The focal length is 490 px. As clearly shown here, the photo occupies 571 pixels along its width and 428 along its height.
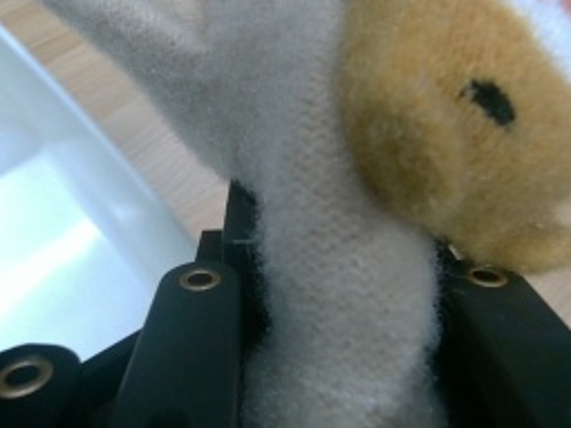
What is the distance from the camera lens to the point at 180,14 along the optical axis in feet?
0.31

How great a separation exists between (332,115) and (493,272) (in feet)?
0.12

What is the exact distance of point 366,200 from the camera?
7.3 centimetres

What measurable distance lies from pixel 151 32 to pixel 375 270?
0.06 metres

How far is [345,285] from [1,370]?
4.7 cm

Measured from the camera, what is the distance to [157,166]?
0.29m

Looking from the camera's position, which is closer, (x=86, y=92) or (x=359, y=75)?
(x=359, y=75)

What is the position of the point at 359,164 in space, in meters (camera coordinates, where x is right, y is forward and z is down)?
(0.011, 0.072, -0.007)

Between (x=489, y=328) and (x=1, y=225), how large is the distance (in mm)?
266

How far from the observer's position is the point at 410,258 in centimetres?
7.4

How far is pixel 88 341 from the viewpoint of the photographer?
24.6 cm

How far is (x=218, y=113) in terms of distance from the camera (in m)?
0.09

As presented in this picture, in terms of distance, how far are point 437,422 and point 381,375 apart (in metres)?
0.01

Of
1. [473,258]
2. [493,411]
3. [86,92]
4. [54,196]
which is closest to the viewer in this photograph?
[493,411]

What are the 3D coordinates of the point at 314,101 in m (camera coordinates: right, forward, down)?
(0.004, 0.072, -0.017)

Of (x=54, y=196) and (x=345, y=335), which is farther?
(x=54, y=196)

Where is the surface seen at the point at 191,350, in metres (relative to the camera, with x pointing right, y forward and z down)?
(-0.012, 0.061, 0.017)

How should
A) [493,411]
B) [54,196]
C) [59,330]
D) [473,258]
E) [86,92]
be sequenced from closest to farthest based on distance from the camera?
[493,411]
[473,258]
[59,330]
[54,196]
[86,92]

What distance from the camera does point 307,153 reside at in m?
0.07

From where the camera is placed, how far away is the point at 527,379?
56mm

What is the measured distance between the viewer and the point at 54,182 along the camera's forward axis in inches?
10.80

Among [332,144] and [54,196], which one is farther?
[54,196]

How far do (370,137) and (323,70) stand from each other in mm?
12
